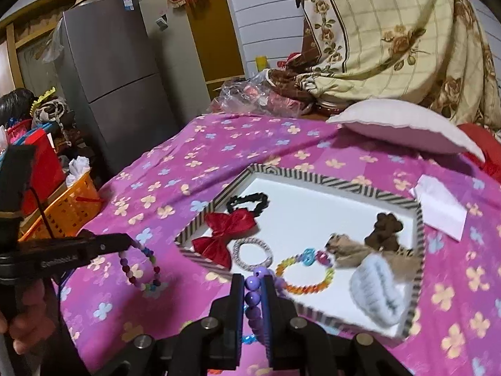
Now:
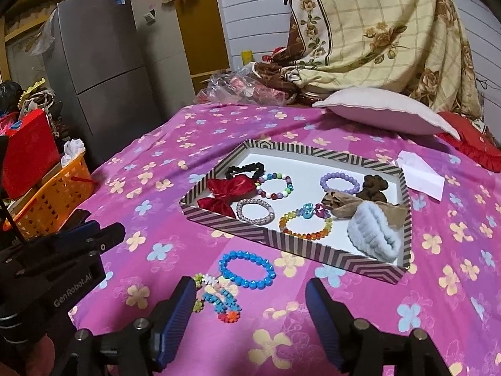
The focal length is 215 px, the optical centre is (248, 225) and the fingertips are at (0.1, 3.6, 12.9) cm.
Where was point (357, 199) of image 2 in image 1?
[365, 247]
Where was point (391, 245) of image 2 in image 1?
[393, 310]
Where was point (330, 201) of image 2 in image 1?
[334, 248]
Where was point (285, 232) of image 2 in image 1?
[280, 284]
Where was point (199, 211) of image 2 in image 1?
[193, 254]
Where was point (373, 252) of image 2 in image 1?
[373, 314]
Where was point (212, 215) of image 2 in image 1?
[205, 260]
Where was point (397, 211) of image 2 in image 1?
[409, 262]
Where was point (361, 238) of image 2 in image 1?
[362, 296]
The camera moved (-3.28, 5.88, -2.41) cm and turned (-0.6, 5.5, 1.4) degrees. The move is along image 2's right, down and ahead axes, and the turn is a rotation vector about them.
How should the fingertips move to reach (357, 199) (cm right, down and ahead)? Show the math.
In image 1: (365, 247)
Lens distortion: too large to triangulate
Depth by eye ≈ 27.4 cm
Right of the camera ≈ 15.3 cm
Down from the camera ≈ -3.7 cm
From the fingertips = (right, down, depth) − fingertips = (15.3, -3.7, 27.4) − (0.1, 3.6, 12.9) = (15.2, -7.3, 14.5) cm
Would the fingertips close on that exact spot? no
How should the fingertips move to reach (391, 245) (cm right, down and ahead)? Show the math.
In image 1: (393, 310)
Lens distortion: too large to triangulate
Depth by eye ≈ 21.3 cm
Right of the camera ≈ 16.9 cm
Down from the camera ≈ 2.4 cm
From the fingertips = (right, down, depth) − fingertips = (16.9, 2.4, 21.3) − (0.1, 3.6, 12.9) = (16.8, -1.2, 8.4) cm
Would the fingertips close on that exact spot? no
